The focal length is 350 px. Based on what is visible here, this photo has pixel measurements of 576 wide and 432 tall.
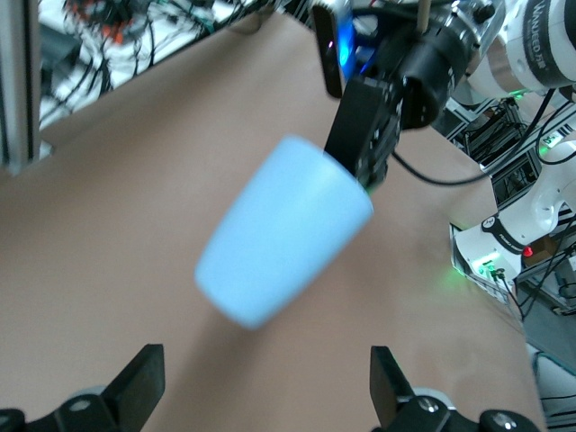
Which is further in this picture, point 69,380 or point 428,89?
point 69,380

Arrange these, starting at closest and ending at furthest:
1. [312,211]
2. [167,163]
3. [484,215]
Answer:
[312,211], [167,163], [484,215]

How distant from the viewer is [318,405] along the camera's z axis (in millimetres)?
542

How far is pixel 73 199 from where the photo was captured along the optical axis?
53.5 cm

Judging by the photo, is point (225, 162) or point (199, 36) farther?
point (199, 36)

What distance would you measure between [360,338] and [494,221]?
0.651 metres

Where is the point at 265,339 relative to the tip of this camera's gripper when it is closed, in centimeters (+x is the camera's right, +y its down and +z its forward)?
(-3.1, 13.1, 39.8)

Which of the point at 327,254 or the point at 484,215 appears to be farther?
the point at 484,215

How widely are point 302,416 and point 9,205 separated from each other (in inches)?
20.47

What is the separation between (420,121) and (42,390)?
0.497 m

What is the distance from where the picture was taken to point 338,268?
0.741 m

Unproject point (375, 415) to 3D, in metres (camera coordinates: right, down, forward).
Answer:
(0.143, 0.328, 0.582)

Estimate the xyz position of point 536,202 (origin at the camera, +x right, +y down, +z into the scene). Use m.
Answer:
(0.674, -0.047, 0.948)

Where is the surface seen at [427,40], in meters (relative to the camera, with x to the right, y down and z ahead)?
(0.120, -0.158, 0.304)

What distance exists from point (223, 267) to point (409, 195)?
933 millimetres

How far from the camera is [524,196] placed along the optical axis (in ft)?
3.238

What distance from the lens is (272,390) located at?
521mm

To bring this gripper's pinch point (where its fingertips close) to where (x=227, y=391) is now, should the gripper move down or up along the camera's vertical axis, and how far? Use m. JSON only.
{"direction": "down", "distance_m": 0.178}

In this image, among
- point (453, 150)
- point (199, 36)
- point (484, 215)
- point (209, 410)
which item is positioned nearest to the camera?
point (209, 410)

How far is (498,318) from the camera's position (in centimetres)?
94.4

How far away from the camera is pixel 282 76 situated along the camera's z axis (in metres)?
1.097

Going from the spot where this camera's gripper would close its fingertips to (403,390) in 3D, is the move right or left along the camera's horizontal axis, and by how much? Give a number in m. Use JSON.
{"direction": "right", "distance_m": 0.047}

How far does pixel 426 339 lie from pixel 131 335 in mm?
592

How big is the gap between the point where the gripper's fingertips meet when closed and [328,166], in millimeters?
122

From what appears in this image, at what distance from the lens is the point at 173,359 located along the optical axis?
47.7 centimetres

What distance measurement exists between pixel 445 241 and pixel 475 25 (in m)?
0.808

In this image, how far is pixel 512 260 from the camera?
102.7cm
